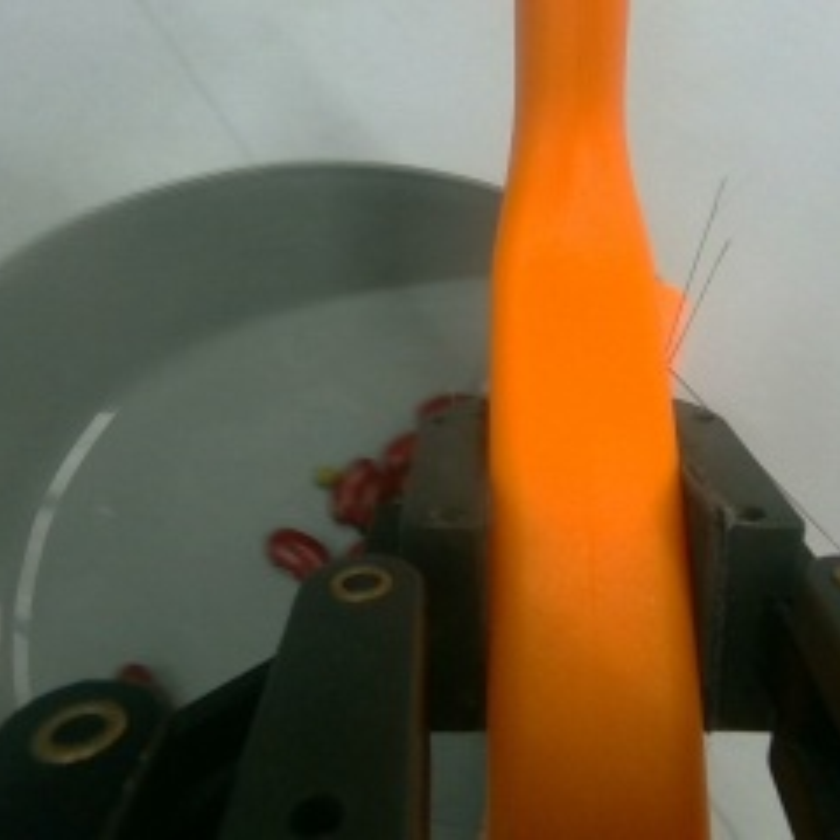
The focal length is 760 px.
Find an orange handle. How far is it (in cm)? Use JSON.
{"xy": [596, 701], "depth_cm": 7.6}
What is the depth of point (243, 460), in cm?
17.8
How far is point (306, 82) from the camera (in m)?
0.233
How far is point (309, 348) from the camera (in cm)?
19.0
